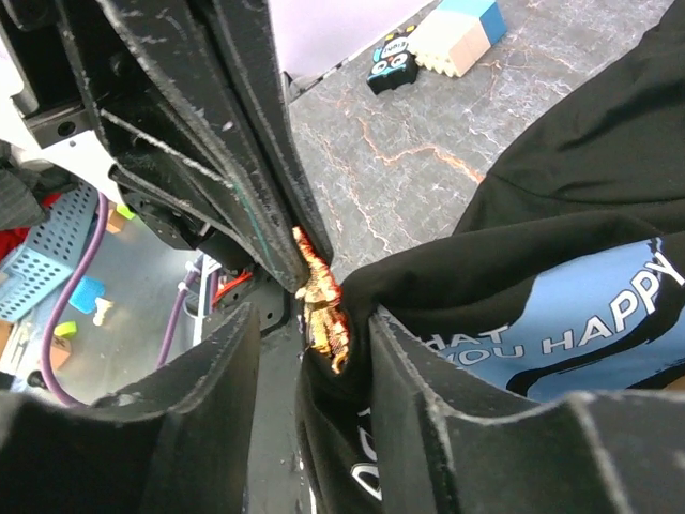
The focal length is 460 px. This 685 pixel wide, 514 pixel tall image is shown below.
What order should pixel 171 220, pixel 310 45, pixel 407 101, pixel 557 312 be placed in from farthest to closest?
pixel 310 45
pixel 407 101
pixel 171 220
pixel 557 312

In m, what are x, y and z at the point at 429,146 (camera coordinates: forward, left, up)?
(0.398, -0.073, 0.094)

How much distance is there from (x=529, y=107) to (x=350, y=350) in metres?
0.297

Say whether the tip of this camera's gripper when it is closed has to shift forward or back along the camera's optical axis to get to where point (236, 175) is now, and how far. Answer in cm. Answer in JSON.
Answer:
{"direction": "back", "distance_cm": 2.9}

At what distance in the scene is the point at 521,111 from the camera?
359 mm

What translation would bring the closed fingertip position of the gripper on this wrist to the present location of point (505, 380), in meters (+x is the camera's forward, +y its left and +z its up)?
(0.015, -0.067, -0.026)

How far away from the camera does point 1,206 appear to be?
0.575 metres

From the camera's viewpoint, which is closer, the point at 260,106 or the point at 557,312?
the point at 260,106

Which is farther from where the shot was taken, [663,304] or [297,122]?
[297,122]

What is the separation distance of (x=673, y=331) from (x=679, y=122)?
17.3cm

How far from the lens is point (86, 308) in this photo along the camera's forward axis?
57.5cm

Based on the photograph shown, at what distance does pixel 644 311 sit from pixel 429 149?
0.260 metres

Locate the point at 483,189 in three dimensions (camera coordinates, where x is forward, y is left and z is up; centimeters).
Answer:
(32.9, -9.8, 4.7)

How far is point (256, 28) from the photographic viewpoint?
11.6 centimetres

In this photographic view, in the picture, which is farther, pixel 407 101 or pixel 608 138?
pixel 407 101

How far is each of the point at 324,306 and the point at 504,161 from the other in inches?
9.58

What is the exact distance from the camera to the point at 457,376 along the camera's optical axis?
8.7 centimetres

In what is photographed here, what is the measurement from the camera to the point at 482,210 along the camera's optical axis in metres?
0.321

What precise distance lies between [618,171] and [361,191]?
0.654 ft

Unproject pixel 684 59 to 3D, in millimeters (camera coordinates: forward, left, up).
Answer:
(284, -202, 117)

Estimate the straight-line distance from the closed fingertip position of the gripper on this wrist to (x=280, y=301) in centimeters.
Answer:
24.3

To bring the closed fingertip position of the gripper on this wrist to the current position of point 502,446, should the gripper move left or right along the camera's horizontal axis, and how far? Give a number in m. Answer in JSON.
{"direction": "right", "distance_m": 0.026}

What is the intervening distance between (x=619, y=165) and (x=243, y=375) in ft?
0.906

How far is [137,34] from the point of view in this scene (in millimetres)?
99

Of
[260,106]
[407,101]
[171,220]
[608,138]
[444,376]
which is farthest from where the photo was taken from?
[407,101]

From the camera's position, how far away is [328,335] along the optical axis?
13.4cm

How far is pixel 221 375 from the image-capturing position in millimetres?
86
